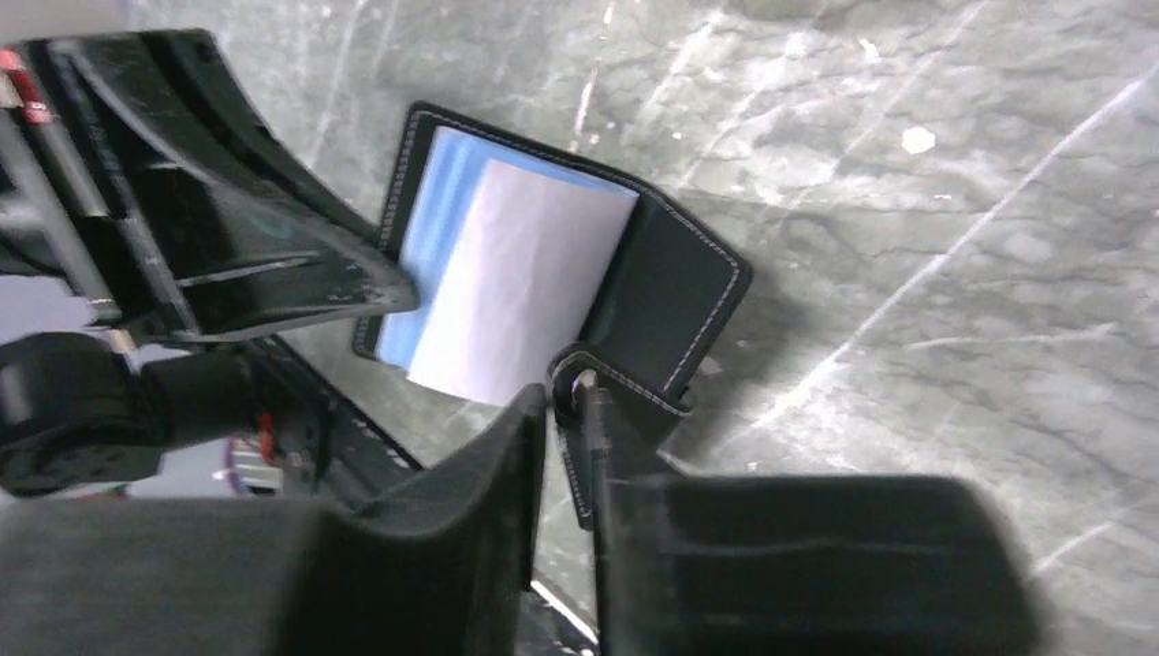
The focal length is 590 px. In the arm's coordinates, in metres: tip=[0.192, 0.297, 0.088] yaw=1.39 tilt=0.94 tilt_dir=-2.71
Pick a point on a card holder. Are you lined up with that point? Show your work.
Card holder: at (678, 276)
Where the gripper would land if lowered straight down: (692, 359)
Offset right in the picture ≈ -0.008 m
Offset up in the picture ≈ 0.027 m
Picture right, in the arm's axes = (cos(yaw), sin(yaw)) = (cos(1.39), sin(1.39)) = (0.180, 0.984)
Picture up, in the arm's axes = (-sin(yaw), cos(yaw)) = (-0.984, 0.180)
Move = offset right × picture right + offset up × picture up = -0.008 × (0.180, 0.984) + 0.027 × (-0.984, 0.180) = (-0.028, -0.003) m
Target = tip + move = (0.192, 0.297) + (-0.028, -0.003) = (0.164, 0.294) m
Distance to move = √((-0.028)² + (-0.003)²) = 0.028 m
Lined up (within 0.02 m)? 0.028 ≥ 0.02, so no
